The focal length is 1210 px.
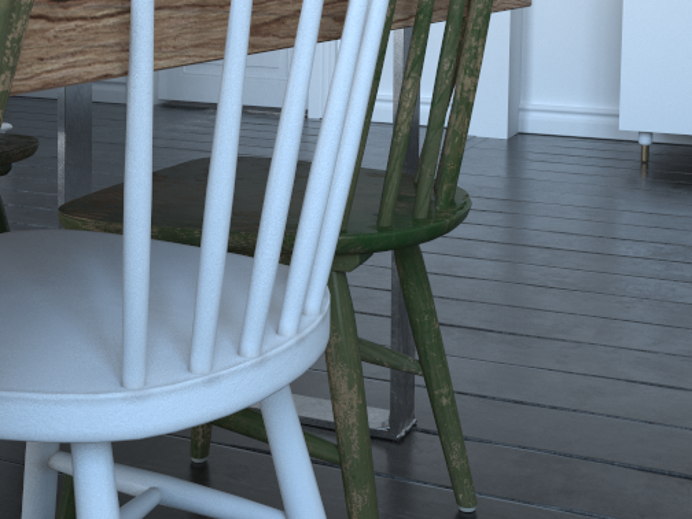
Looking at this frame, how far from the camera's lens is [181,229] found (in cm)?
130

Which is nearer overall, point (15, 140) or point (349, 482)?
point (349, 482)

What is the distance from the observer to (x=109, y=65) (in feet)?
2.55

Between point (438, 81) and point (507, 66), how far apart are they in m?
3.43

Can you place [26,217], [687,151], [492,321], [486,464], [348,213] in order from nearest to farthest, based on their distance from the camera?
1. [348,213]
2. [486,464]
3. [492,321]
4. [26,217]
5. [687,151]

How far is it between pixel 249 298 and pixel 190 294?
0.58 ft

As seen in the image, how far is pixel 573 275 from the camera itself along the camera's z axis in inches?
111

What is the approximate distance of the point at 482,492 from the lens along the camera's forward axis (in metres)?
1.75

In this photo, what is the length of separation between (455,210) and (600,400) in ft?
2.58

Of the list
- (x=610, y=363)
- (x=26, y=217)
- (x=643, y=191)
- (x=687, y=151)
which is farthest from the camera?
(x=687, y=151)

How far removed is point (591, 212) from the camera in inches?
137

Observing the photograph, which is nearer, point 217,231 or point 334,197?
point 217,231

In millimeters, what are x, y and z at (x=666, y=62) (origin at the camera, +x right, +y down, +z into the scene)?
(1095, -666, 4076)

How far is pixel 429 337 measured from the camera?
62.9 inches

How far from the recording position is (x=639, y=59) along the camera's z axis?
4.11 metres

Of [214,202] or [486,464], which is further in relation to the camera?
[486,464]

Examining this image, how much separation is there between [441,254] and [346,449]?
1676 mm

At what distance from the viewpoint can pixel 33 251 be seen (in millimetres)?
1203

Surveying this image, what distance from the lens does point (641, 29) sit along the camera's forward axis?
13.4 ft

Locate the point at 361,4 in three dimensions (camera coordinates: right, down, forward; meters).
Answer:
(0.01, -0.19, 0.88)

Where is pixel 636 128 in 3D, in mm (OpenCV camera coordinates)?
(1004, -450, 4169)

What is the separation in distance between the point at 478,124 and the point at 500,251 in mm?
1812

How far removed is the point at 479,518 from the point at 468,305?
95 cm
